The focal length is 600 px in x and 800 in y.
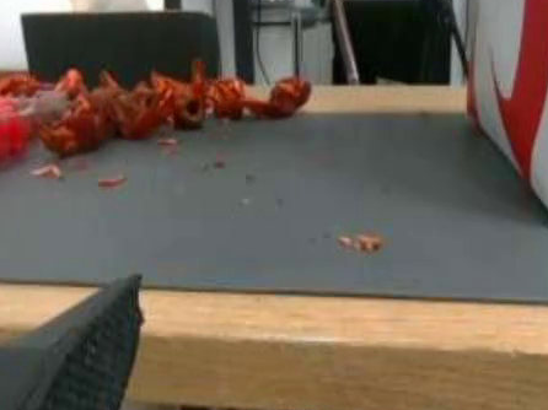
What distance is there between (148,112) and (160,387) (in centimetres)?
32.6

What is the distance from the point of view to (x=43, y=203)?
1.157ft

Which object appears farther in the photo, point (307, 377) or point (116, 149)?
point (116, 149)

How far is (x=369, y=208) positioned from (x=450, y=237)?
0.056 m

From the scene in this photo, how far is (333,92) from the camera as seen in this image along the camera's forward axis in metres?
0.767

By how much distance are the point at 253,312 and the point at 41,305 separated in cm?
8.2

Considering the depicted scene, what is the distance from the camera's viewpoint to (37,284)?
0.822ft

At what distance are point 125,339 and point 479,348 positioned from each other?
113mm

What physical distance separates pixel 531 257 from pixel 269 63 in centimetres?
174.6

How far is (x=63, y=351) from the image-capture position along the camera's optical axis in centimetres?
9.5

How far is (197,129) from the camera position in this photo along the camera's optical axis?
0.547 meters

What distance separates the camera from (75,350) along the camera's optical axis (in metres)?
0.097

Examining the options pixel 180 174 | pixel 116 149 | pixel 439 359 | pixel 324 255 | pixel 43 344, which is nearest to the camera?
pixel 43 344

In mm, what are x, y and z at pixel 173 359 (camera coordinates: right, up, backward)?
(-34, -40, -206)

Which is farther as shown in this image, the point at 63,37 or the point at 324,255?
the point at 63,37

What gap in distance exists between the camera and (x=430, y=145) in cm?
44.5

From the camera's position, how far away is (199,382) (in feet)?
0.675

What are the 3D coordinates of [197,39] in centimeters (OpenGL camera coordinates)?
(-9.6, 15.7, -79.2)

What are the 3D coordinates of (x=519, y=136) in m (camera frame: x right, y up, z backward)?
(0.136, 0.029, -0.322)

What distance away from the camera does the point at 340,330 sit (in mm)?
195

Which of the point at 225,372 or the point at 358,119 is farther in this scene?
the point at 358,119

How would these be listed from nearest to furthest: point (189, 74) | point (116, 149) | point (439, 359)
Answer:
point (439, 359)
point (116, 149)
point (189, 74)

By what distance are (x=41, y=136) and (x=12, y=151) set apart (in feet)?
0.076
